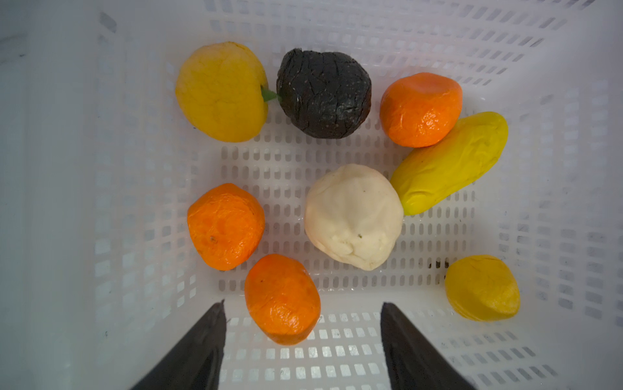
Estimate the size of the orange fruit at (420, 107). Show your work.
Actual size ≈ 5.9 cm
Edge pixels: (416, 147), (425, 72)
Apparent size = √((425 − 416)² + (147 − 72)²) = 76 px
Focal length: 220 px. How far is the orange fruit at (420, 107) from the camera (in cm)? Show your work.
Depth = focal length × actual size / apparent size = 220 × 5.9 / 76 = 17.1 cm
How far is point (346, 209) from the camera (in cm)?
14.5
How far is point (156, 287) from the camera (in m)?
0.15
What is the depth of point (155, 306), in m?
0.15
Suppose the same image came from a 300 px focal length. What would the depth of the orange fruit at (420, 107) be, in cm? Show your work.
Depth = focal length × actual size / apparent size = 300 × 5.9 / 76 = 23.3 cm
